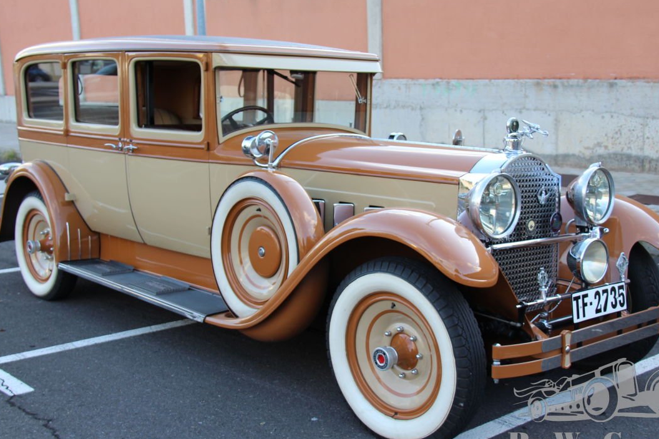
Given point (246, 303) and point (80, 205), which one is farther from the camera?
point (80, 205)

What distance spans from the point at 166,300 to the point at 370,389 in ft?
4.61

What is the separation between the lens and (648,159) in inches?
344

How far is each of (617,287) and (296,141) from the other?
187 centimetres

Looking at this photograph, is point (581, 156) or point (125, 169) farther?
point (581, 156)

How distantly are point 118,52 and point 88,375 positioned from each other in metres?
2.04

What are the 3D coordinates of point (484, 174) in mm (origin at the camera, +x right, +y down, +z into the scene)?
(703, -202, 3174)

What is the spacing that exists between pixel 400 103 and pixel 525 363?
8970 millimetres

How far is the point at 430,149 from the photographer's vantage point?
363 cm

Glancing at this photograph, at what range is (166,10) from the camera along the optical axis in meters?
15.2

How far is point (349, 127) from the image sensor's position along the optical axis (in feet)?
14.9

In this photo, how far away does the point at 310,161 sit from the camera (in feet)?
12.4

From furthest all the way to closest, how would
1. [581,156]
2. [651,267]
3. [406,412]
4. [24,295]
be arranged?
[581,156], [24,295], [651,267], [406,412]

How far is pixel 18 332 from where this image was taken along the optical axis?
4474 millimetres

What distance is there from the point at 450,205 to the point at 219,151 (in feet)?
4.78

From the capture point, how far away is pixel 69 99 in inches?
197

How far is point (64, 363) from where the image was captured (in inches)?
156

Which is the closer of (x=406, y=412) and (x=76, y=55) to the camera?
(x=406, y=412)

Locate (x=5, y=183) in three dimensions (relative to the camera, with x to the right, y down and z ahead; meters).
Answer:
(-2.55, -0.28, 5.55)

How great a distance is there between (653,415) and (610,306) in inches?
20.8

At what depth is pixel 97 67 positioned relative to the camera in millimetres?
4754

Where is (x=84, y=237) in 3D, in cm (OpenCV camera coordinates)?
(-174, 13, 499)

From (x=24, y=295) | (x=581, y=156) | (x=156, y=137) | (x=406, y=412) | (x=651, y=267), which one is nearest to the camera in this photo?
(x=406, y=412)
